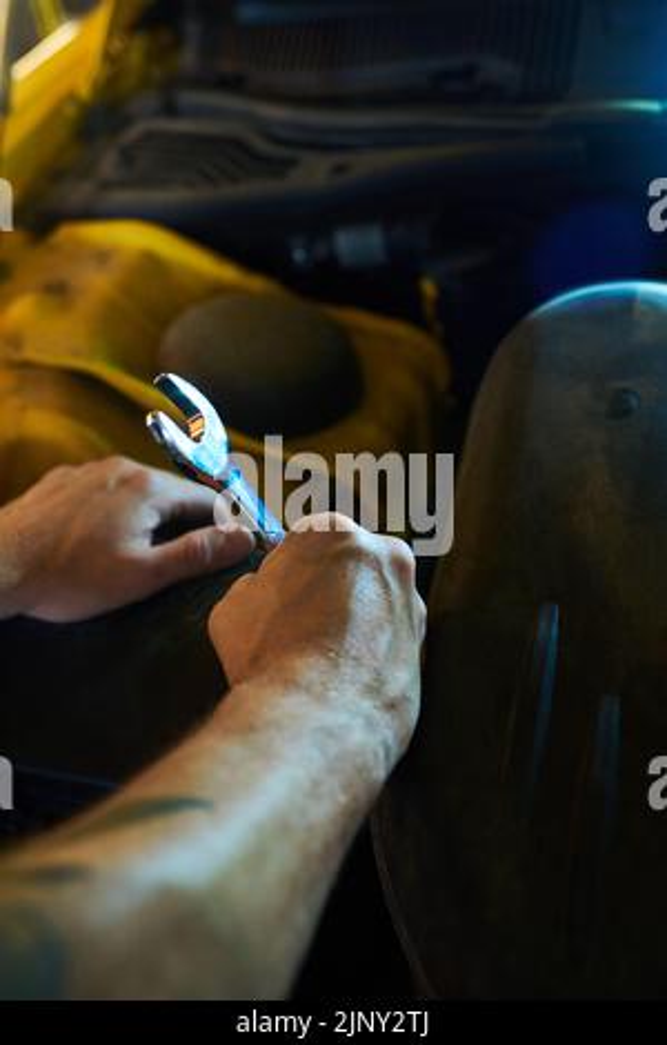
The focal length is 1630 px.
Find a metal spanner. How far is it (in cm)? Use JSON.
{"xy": [210, 456], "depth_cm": 71.3}
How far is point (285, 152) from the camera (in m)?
1.045
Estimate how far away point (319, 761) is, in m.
0.590
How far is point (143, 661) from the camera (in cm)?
77.1
